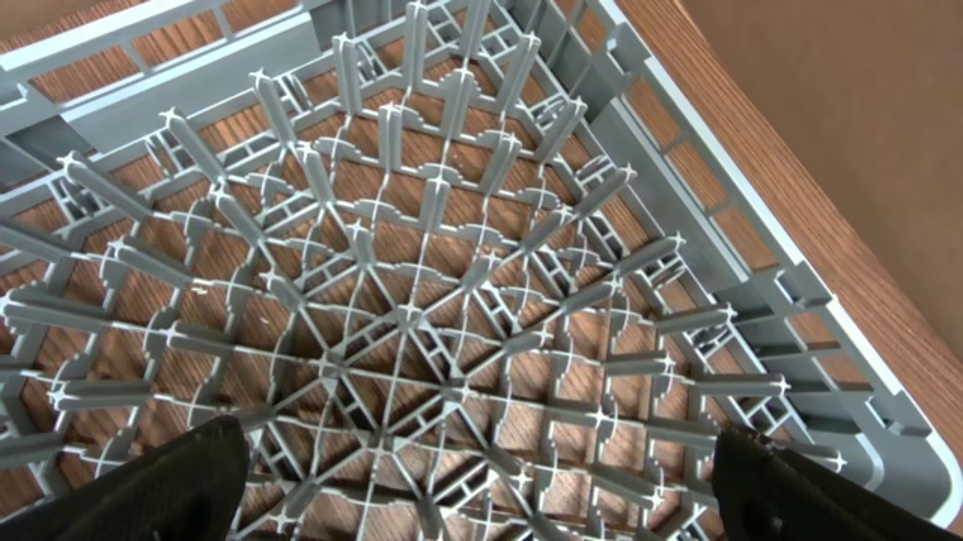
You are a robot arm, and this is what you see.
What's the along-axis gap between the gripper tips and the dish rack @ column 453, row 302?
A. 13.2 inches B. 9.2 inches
B
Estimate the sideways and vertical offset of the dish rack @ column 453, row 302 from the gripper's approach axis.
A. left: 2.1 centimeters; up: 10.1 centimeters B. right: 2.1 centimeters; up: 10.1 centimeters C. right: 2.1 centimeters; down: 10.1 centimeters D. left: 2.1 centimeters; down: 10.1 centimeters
D
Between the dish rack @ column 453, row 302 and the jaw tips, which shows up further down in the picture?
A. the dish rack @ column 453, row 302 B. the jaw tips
B
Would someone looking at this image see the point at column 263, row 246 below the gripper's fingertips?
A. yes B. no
B
